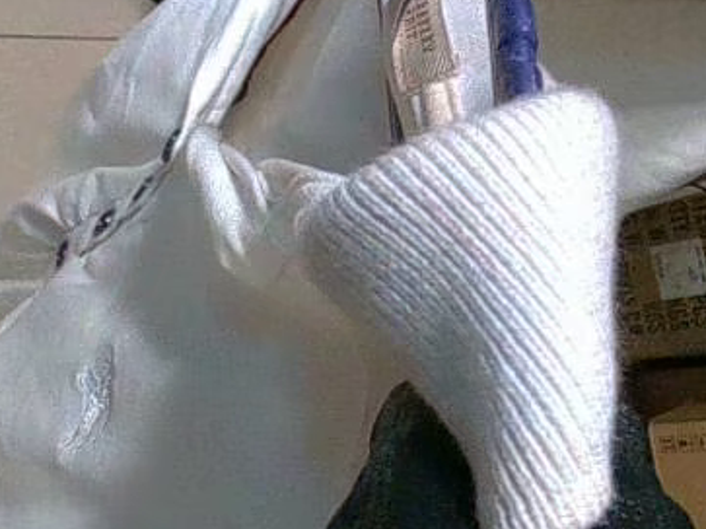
By my estimate, the surface at (494, 205) is 6.0 cm from the camera.
The estimated depth of the surface at (586, 380) from the camera is 5.8 cm.
The distance from the surface at (555, 109) to the surface at (559, 177) is 0.6 cm.
